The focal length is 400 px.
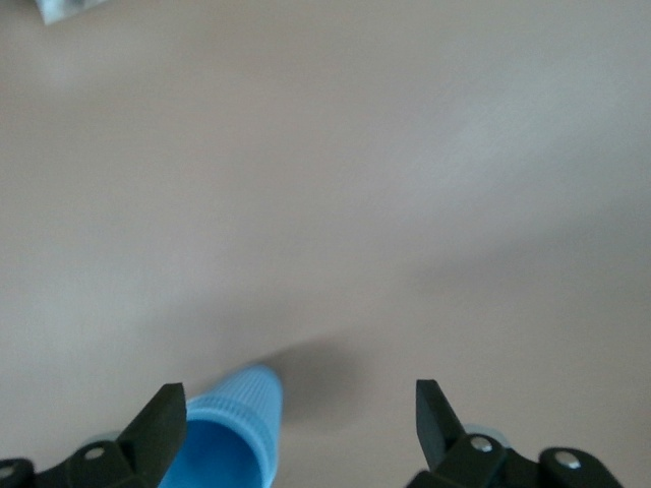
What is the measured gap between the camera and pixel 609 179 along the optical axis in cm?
34.4

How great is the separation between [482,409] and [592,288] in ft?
0.483

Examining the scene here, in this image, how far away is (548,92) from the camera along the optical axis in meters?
0.344

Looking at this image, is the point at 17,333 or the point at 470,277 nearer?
the point at 470,277

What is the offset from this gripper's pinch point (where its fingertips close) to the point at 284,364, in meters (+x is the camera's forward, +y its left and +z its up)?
(0.203, 0.030, -0.051)

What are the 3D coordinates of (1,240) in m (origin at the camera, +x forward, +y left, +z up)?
(0.376, 0.315, 0.005)

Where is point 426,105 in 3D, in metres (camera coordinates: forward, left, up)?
(0.350, -0.088, 0.125)

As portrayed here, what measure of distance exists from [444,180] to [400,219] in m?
0.052

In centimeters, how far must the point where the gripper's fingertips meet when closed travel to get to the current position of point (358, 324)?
20.2

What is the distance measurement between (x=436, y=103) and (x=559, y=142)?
0.114 m

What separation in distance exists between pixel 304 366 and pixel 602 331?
271mm

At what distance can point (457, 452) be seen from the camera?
0.101 m

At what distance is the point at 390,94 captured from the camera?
35.1 cm

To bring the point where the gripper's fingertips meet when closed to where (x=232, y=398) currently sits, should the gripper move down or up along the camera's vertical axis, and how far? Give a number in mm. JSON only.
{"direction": "down", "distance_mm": 44}

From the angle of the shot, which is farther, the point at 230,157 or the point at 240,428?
the point at 230,157

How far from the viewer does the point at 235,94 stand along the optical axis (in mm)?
357

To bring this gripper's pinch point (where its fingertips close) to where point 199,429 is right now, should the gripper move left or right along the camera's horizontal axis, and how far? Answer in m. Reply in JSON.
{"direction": "left", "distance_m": 0.084}

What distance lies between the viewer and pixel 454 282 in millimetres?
356

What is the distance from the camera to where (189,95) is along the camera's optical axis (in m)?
0.359

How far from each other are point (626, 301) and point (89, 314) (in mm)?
497

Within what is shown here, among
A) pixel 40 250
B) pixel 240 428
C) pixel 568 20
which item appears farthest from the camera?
pixel 40 250

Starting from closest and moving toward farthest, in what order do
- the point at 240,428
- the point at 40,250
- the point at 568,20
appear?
the point at 240,428 < the point at 568,20 < the point at 40,250

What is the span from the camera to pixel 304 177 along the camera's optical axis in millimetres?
358

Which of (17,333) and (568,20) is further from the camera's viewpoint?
(17,333)

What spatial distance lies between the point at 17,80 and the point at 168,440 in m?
0.401

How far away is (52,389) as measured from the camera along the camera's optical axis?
1.248 feet

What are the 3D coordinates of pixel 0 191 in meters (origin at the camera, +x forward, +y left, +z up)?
(0.373, 0.314, 0.052)
